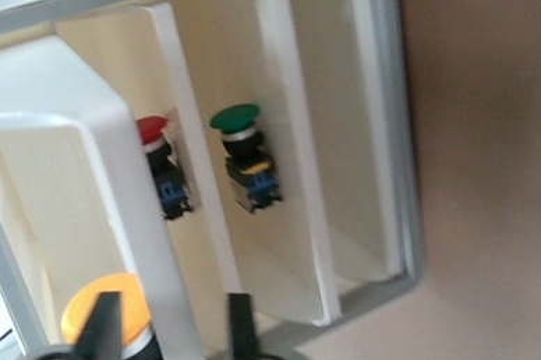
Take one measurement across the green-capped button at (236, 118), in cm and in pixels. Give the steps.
Physical size ≈ 3.7 cm
Endpoints: (212, 126), (258, 111)
Size in the image = √((258 − 212)² + (126 − 111)²) = 48 px
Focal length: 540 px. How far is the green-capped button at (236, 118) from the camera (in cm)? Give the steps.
Depth = focal length × physical size / size in the image = 540 × 3.7 / 48 = 41.6 cm
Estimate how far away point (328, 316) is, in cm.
39.2
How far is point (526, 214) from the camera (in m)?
0.308
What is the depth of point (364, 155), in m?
0.402
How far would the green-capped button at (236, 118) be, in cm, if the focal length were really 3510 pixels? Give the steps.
Depth = focal length × physical size / size in the image = 3510 × 3.7 / 48 = 270.6 cm
